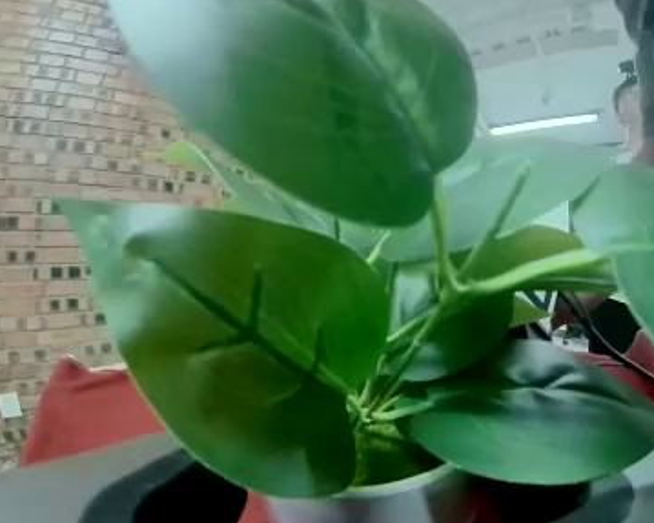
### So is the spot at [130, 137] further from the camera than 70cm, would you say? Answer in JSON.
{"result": true}

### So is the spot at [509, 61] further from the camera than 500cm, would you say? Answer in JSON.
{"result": false}

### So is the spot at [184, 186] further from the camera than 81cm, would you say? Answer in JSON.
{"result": true}

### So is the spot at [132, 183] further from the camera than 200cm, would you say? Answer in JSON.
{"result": false}

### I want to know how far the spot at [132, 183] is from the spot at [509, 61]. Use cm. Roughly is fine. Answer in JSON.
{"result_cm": 335}

